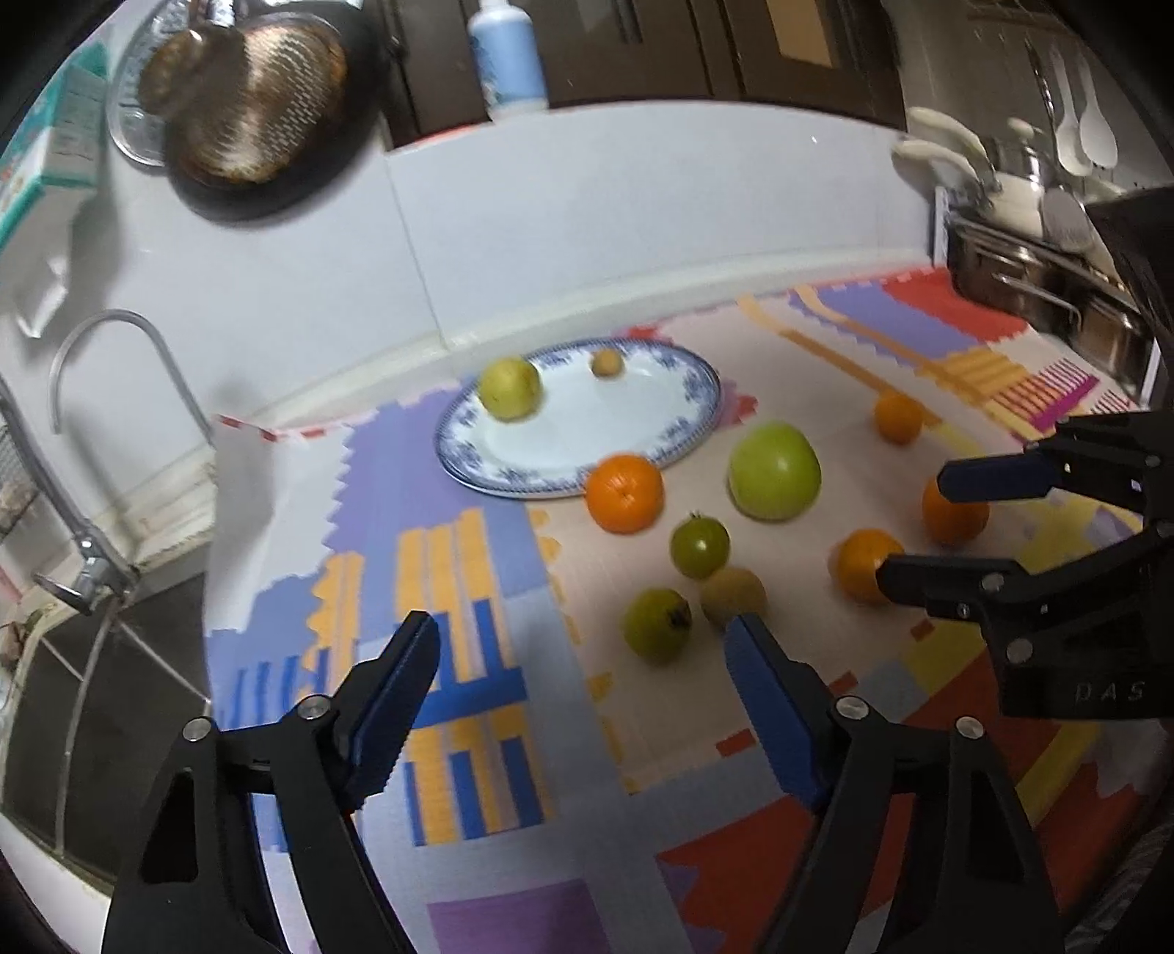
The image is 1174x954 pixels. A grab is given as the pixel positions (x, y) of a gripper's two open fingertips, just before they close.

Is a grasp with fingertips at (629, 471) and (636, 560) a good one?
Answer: Yes

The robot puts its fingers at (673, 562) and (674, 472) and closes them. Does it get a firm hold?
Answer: No

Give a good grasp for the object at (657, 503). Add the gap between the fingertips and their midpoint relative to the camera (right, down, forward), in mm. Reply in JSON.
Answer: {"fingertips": [[558, 533], [675, 474]], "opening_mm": 75, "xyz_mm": [20, 2, 244]}

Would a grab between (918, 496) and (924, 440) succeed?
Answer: No

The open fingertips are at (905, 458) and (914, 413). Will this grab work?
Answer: Yes

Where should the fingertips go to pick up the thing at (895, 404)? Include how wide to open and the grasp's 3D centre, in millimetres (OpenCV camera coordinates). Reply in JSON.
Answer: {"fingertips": [[854, 416], [937, 439]], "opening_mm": 63, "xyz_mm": [212, -48, 247]}

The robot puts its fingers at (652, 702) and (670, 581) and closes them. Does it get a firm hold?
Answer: Yes

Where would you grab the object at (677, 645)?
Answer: [[600, 644], [717, 628]]

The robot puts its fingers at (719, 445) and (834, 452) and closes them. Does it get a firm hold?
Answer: No

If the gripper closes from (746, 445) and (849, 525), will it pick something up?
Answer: Yes

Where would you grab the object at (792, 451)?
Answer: [[709, 484], [837, 499]]

